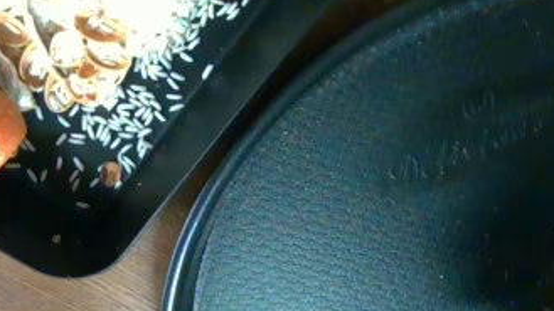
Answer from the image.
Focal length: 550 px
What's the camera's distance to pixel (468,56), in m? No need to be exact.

The depth of pixel (468,56) is 0.24 m.

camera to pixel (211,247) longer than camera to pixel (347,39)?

Yep

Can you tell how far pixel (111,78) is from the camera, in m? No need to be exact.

The distance between the lens and pixel (111,78) is 0.22 m.

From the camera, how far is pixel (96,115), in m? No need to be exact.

The camera is separated from pixel (96,115) by 0.22 m.

